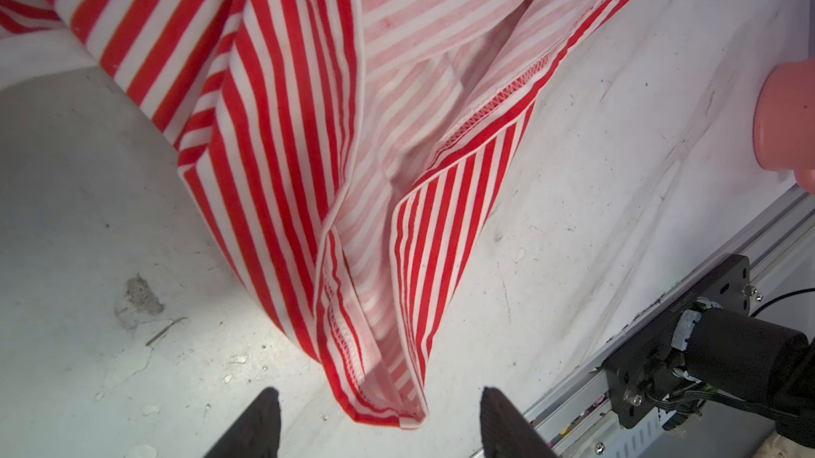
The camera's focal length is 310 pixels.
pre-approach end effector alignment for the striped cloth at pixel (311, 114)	Left: 29 millimetres; up: 70 millimetres.
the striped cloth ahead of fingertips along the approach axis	73 millimetres.
